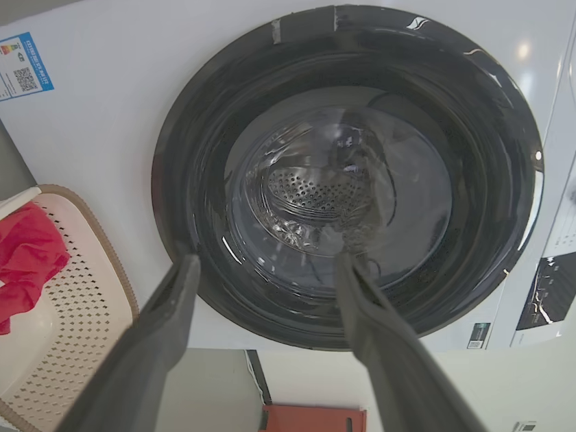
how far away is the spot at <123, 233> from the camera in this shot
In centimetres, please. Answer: It's about 53.6 cm away.
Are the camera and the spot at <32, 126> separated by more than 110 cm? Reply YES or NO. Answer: NO
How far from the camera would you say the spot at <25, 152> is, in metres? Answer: Roughly 0.477 m.
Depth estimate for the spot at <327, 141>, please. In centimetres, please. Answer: It's roughly 45.4 cm from the lens.
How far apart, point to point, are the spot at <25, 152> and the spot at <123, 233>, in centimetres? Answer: Estimated: 18.7 cm.
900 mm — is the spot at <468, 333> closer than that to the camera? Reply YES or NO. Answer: YES
